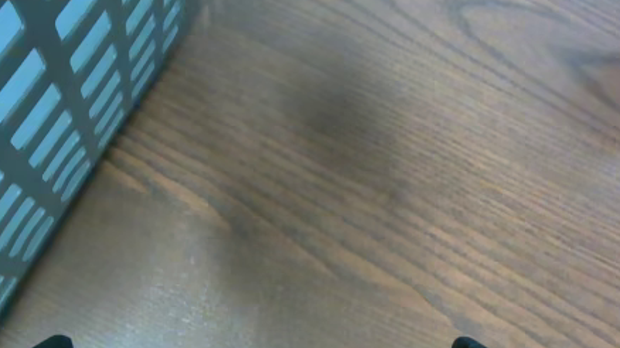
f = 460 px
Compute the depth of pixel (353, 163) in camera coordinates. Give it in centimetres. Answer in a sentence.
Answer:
I'd estimate 33.9 centimetres.
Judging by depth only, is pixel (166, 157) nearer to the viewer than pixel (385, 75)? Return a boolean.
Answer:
true
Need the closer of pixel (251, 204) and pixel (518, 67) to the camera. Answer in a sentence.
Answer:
That's pixel (251, 204).
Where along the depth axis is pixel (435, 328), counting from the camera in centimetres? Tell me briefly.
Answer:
Around 31.2 centimetres.
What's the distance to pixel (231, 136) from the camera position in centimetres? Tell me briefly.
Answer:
Depth: 32.4 centimetres.
